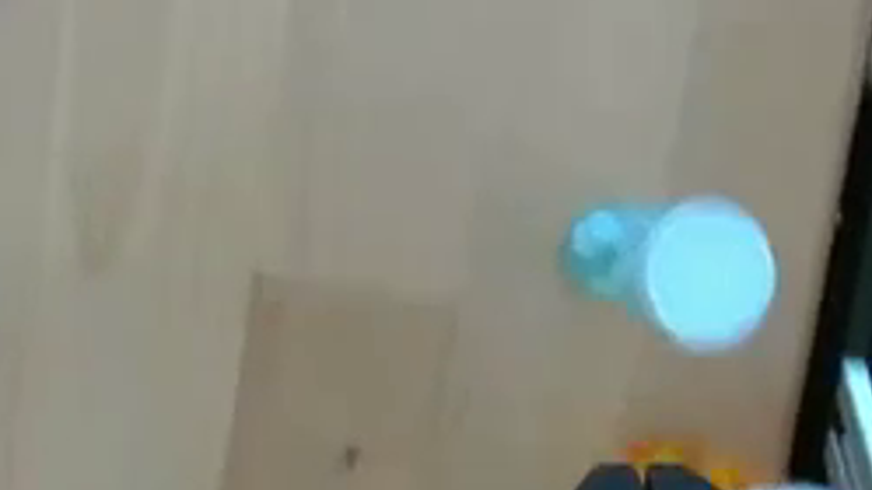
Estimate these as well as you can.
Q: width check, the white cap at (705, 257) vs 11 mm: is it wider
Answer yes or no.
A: Yes.
